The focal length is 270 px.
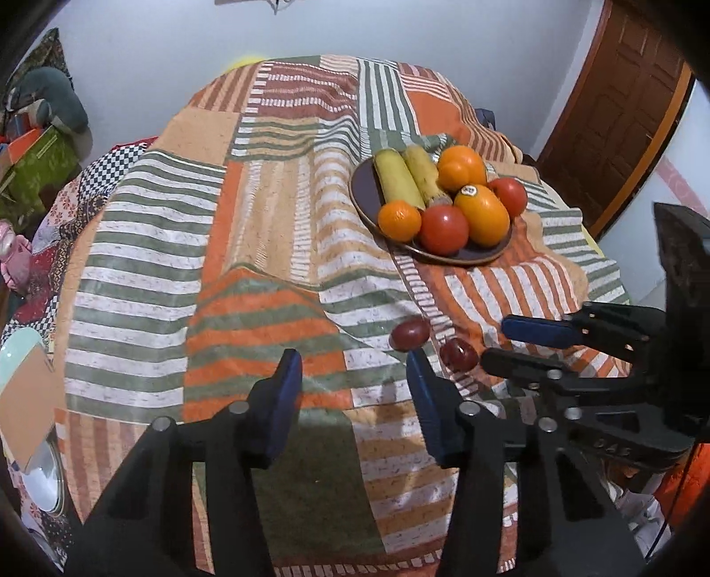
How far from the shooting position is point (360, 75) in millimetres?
450

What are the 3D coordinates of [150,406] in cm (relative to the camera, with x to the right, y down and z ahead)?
(-15.1, 8.8, 14.5)

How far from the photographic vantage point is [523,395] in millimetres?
156

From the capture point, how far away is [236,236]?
222 mm

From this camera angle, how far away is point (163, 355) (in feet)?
0.552

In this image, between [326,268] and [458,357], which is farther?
[326,268]

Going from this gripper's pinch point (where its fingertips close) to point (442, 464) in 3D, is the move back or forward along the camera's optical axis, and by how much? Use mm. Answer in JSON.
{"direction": "back", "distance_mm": 64}

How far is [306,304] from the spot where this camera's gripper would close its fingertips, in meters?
0.068

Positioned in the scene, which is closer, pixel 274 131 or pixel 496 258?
pixel 496 258

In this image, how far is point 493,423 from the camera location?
6.7 cm

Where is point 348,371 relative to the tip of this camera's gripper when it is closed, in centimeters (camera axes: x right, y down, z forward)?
(-0.4, 1.9, 3.6)

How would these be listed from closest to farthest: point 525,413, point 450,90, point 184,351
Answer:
point 525,413 < point 184,351 < point 450,90

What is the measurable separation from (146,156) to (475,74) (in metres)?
1.693

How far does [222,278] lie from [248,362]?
7.7 centimetres

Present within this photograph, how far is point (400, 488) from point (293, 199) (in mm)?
277

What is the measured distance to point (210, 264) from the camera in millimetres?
216

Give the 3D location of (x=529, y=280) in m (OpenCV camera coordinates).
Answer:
(0.168, -0.006, 0.226)

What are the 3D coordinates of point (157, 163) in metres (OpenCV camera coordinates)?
(-0.227, -0.141, 0.228)

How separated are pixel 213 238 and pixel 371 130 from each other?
30.4cm

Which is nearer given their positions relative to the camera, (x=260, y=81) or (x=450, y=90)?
(x=260, y=81)

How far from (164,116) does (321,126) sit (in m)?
1.126

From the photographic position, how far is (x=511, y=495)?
0.106 m

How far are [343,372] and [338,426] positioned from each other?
0.035 m

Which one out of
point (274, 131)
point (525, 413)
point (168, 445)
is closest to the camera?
point (168, 445)

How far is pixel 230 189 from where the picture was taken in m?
0.273

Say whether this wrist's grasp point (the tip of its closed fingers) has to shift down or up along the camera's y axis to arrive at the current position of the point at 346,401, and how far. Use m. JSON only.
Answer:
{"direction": "down", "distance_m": 0.037}

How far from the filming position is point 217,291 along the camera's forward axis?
0.190m
